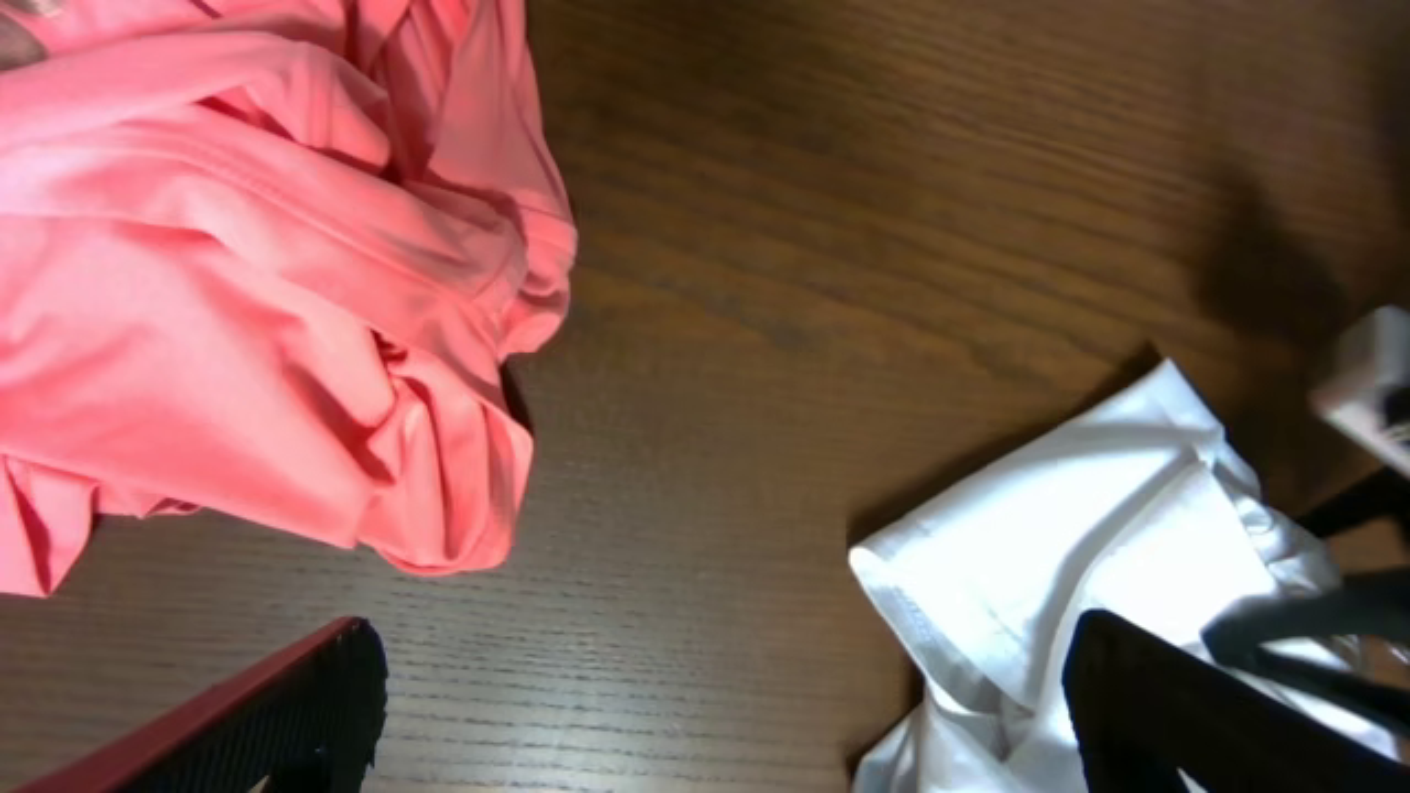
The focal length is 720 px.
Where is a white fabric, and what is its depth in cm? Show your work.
Location: (1113, 518)
Opposite edges: (881, 740), (1233, 453)
Apparent size = √((1233 − 881)² + (740 − 453)²) = 454 px
True size ≈ 18.4 cm
Depth = focal length × true size / apparent size = 720 × 18.4 / 454 = 29.2 cm
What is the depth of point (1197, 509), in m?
0.274
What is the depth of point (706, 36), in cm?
24.1
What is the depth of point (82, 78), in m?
0.161
